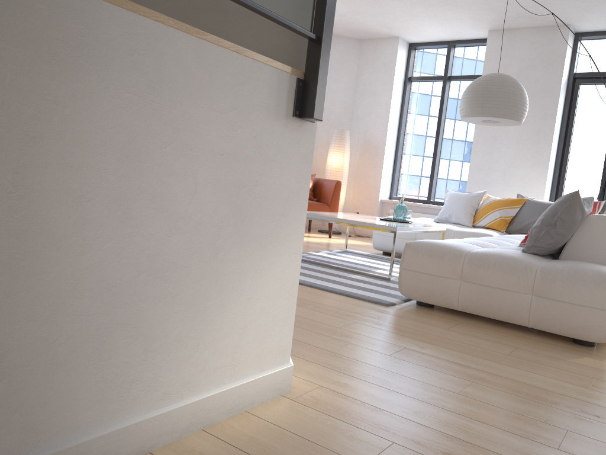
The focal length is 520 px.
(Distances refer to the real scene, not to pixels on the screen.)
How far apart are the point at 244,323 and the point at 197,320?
195mm

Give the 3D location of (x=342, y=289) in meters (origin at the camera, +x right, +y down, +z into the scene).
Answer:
(0.27, 0.43, 3.63)

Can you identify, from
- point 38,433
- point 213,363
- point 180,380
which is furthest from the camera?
point 213,363

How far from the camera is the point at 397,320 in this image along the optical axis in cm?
297

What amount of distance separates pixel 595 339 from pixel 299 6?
237 cm

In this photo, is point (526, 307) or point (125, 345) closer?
point (125, 345)

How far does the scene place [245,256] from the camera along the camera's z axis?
1535 millimetres

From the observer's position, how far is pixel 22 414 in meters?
1.05

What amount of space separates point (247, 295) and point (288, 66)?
694 mm

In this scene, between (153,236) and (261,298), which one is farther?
(261,298)

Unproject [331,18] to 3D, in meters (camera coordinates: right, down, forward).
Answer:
(0.09, -0.64, 1.61)

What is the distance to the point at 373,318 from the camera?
296 centimetres

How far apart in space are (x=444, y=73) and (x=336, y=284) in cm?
507

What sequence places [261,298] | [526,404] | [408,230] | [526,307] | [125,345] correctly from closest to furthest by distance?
[125,345]
[261,298]
[526,404]
[526,307]
[408,230]

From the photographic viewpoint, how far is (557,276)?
2884 mm

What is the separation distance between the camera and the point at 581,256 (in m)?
3.27

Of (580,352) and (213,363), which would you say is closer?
(213,363)

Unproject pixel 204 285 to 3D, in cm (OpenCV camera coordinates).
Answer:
(-27, 16, 141)

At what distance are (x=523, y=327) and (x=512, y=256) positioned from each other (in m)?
0.44

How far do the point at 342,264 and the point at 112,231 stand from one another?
3737 mm

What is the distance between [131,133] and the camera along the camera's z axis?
116 centimetres

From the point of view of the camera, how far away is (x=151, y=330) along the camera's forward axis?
4.22 ft

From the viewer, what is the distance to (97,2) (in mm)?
1057
